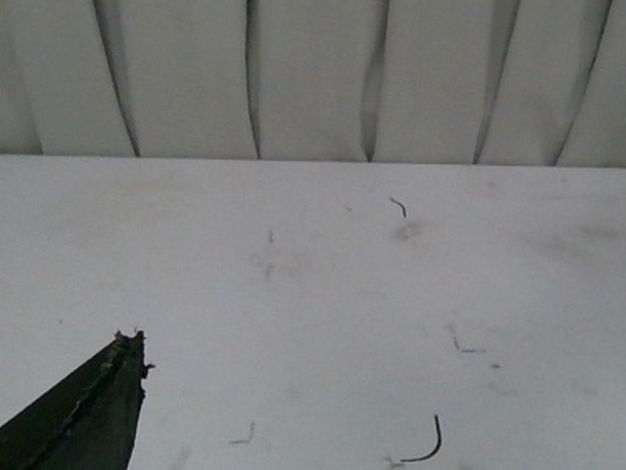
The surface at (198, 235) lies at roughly 0.588m from the camera.
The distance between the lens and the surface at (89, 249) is 0.571m.
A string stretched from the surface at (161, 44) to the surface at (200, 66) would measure 0.039m.
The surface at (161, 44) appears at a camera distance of 0.611m.
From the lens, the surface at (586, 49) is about 0.610m away.
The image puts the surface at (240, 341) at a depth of 0.481m.
